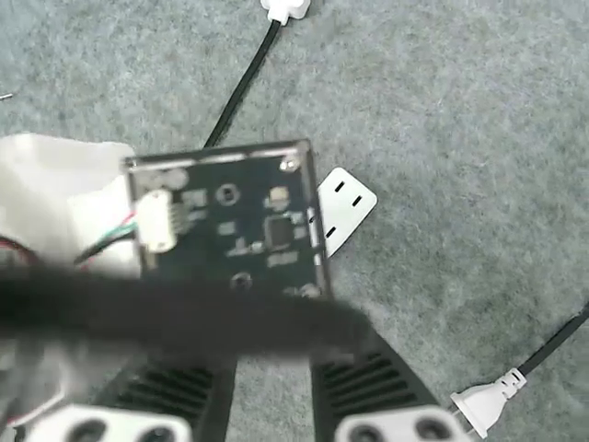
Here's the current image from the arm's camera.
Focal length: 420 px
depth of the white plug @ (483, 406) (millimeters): 232
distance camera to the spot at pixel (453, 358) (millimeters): 239
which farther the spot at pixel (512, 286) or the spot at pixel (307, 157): spot at pixel (512, 286)
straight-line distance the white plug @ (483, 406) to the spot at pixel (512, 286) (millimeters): 69
